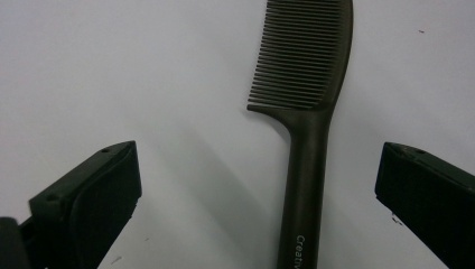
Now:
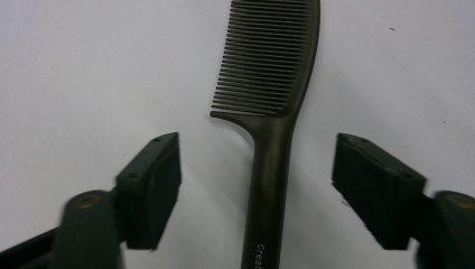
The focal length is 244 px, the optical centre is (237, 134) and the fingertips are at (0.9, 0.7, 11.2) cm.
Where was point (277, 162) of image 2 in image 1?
[314, 155]
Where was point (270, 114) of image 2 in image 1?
[306, 109]
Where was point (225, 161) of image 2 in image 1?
[259, 155]
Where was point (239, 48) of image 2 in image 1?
[275, 46]
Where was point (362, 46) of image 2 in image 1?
[393, 47]
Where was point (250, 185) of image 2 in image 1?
[286, 180]
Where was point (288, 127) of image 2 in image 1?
[325, 121]
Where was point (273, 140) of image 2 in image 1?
[310, 134]
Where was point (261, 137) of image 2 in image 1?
[298, 130]
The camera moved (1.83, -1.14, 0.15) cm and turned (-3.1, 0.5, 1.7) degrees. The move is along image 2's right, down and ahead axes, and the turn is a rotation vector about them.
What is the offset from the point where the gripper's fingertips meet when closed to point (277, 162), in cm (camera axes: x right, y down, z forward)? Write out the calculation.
Match in image 1: (314, 155)
Lens distortion: small
With the camera's turn undone = (314, 155) rotated by (3.1, -0.5, -1.7) degrees = (312, 139)
Disparity in x = 312 − 277 = 35 px
Pixels from centre = 312 − 237 = 75 px
Depth = (focal length × move right − pixels from centre × move ahead) ÷ disparity = (244 × 1.83 − 75 × 0.15) ÷ 35 = (446.52 − 11.25) ÷ 35 = 435.27 ÷ 35 = 12.4 cm
Right of the camera = (x − centre x) × depth ÷ focal length = (277 − 237) × 12.4 ÷ 244 = 2.0 cm
Down from the camera = (y − centre y) × depth ÷ focal length = (162 − 134) × 12.4 ÷ 244 = 1.4 cm
Offset = (right, down, depth) − fingertips = (2.0, 1.4, 12.4) − (0.9, 0.7, 11.2) = (1.1, 0.7, 1.2) cm
If I closed now, would that point be between the fingertips? maybe
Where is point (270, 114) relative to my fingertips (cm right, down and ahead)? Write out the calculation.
Match in image 1: (306, 109)
Lens distortion: small
With the camera's turn undone = (306, 109) rotated by (3.1, -0.5, -1.7) degrees = (303, 94)
Disparity in x = 303 − 270 = 33 px
Pixels from centre = 303 − 237 = 66 px
Depth = (focal length × move right − pixels from centre × move ahead) ÷ disparity = (244 × 1.83 − 66 × 0.15) ÷ 33 = (446.52 − 9.9) ÷ 33 = 436.62 ÷ 33 = 13.2 cm
Right of the camera = (x − centre x) × depth ÷ focal length = (270 − 237) × 13.2 ÷ 244 = 1.8 cm
Down from the camera = (y − centre y) × depth ÷ focal length = (114 − 134) × 13.2 ÷ 244 = -1.1 cm
Offset = (right, down, depth) − fingertips = (1.8, -1.1, 13.2) − (0.9, 0.7, 11.2) = (0.9, -1.8, 2.0) cm
If I closed now, would that point be between the fingertips? no
